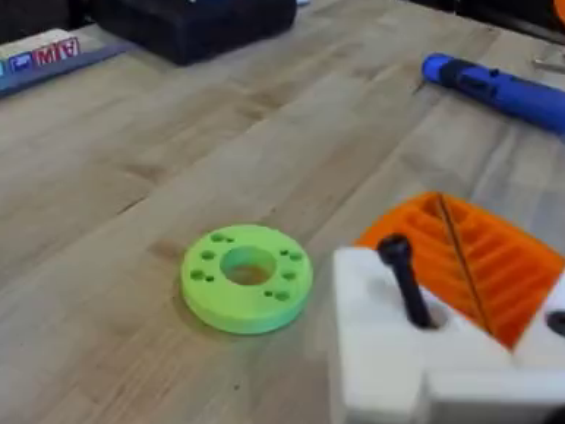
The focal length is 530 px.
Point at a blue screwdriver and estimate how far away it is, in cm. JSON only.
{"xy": [505, 95], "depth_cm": 63.3}
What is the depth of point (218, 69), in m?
0.658
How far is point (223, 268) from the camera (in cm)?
36.9
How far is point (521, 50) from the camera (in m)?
0.851
